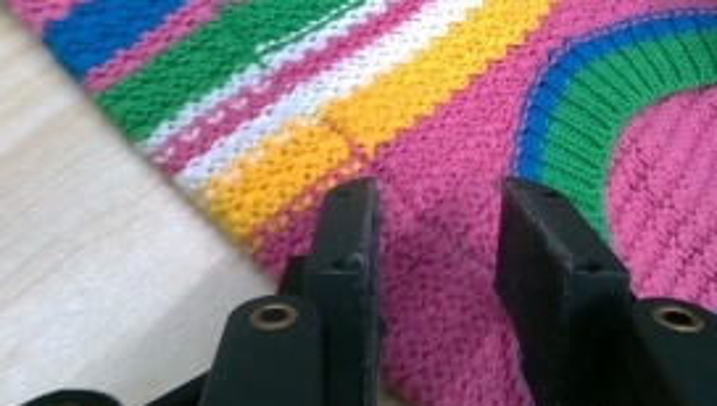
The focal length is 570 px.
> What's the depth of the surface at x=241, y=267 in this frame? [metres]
~0.117 metres
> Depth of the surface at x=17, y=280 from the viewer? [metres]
~0.111 metres
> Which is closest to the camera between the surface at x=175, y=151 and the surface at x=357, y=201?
the surface at x=357, y=201
